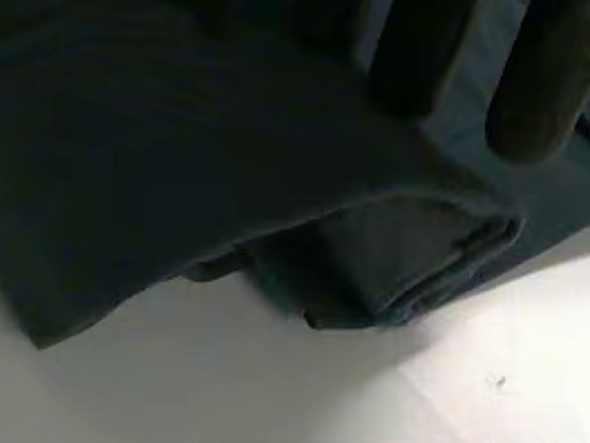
The actual distance between the spot at pixel (276, 383) and the spot at pixel (224, 354) is close to 10 mm.
The spot at pixel (454, 415) lies at roughly 169 mm from the camera.
Weighing the spot at pixel (276, 383) against the spot at pixel (385, 338) for camera distance, the nearer is the spot at pixel (276, 383).
Between the spot at pixel (535, 401) and the spot at pixel (224, 359), the object deeper in the scene is the spot at pixel (535, 401).
Taking depth into account, the spot at pixel (506, 410) and the spot at pixel (454, 415) are 15 mm apart.
From the lens, the spot at pixel (506, 410) is about 178 mm away.
